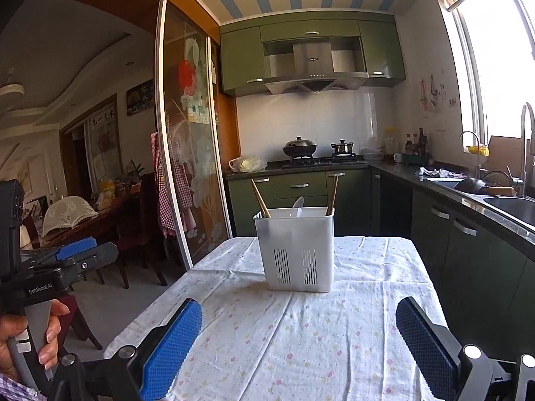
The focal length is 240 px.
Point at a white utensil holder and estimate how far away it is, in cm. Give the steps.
Position in the image: (298, 252)
Endpoints: (293, 208), (293, 290)
Size in the image = 290 - 208 = 82 px
Physical size ≈ 16.3 cm
Distance from the camera = focal length × physical size / size in the image = 240 × 16.3 / 82 = 47.7 cm
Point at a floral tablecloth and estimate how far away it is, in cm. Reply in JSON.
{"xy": [298, 349], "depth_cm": 33.2}
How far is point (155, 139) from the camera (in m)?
1.36
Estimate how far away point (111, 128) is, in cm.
237.9
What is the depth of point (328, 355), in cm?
31.3
